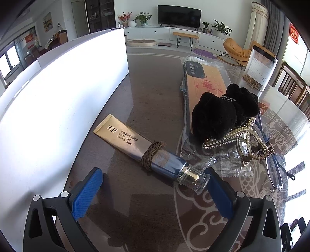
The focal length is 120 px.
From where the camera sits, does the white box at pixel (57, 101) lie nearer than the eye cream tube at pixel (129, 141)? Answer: yep
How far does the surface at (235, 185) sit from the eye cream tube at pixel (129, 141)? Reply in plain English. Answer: In the real scene, the eye cream tube at pixel (129, 141) and the surface at (235, 185) are separated by 127 mm, point to point.
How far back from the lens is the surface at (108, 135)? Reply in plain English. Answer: Looking through the camera, the surface at (108, 135) is about 130 mm away.
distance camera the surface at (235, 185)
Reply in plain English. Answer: The surface at (235, 185) is at a depth of 98 mm.
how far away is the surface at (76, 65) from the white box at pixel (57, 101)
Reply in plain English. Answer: Measured in 3D, the distance from the white box at pixel (57, 101) to the surface at (76, 65) is 41 mm.
